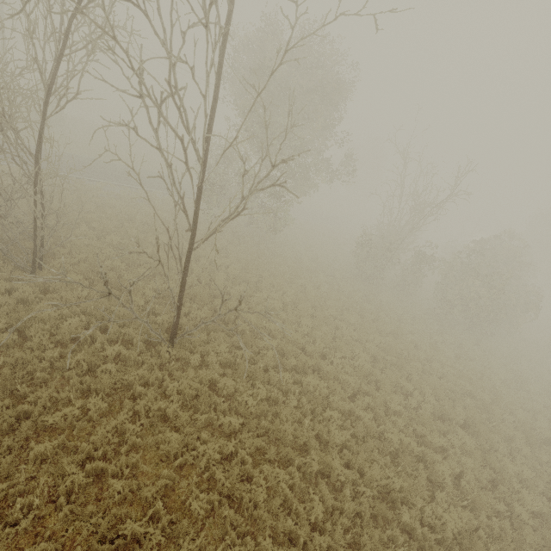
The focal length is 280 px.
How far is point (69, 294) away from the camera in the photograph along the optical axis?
9.04 meters

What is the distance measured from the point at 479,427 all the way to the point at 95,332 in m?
13.9

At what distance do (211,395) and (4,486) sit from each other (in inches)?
169

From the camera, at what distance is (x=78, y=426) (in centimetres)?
620

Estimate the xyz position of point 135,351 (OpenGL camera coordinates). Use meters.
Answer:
(-4.37, -2.38, -8.61)

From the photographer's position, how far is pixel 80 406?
22.0ft

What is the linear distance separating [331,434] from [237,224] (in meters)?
17.3

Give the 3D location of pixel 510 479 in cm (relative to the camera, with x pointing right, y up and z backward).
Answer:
(771, -669, -905)

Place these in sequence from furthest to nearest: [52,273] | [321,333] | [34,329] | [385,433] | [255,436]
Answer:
[321,333], [52,273], [385,433], [34,329], [255,436]

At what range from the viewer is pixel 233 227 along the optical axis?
2061 cm

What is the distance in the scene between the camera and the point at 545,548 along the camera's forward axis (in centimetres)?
734

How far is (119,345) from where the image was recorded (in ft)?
28.5

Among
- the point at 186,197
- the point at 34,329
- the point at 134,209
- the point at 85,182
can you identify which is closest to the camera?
the point at 34,329

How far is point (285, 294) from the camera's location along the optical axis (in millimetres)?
15055

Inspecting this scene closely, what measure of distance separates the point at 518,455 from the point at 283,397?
938 cm

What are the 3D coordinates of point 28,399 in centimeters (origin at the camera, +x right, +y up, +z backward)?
(-559, -280, -625)

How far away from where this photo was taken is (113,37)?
5023mm

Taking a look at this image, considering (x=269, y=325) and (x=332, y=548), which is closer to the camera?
(x=332, y=548)

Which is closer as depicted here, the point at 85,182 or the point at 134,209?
the point at 134,209

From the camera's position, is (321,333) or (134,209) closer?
(321,333)
